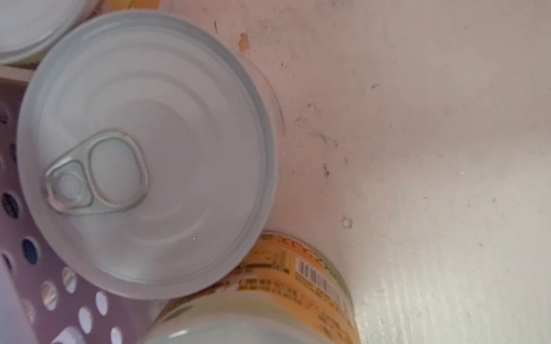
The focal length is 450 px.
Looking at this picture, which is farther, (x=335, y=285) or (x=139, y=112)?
(x=335, y=285)

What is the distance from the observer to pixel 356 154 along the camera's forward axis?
18.1cm

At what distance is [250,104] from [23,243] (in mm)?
80

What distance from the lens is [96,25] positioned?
12.1cm

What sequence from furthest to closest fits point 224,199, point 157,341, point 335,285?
point 335,285
point 224,199
point 157,341

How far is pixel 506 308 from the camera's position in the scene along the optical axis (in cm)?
18.4

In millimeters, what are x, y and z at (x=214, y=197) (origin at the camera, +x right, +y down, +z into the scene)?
(-18, 7, 126)

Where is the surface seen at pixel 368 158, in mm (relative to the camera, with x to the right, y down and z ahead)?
(35, -4, 181)

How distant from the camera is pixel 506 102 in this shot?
175 millimetres

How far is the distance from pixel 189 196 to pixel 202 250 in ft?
0.050

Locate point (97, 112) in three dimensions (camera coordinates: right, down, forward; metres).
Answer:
(-0.051, -0.015, 0.125)

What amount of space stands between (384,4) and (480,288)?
109 millimetres

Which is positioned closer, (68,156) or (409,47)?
(68,156)

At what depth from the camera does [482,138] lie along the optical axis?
177 millimetres

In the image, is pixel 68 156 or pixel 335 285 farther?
pixel 335 285

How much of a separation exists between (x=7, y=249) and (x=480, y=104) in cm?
16.7

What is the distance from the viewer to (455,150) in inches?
7.02

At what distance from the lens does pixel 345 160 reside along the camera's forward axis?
0.182 meters

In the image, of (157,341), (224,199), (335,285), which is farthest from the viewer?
(335,285)

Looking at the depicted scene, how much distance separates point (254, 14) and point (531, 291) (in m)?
0.147

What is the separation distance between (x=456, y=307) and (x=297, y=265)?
0.075 m

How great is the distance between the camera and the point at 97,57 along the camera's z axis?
12.2cm

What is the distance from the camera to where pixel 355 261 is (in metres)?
0.186
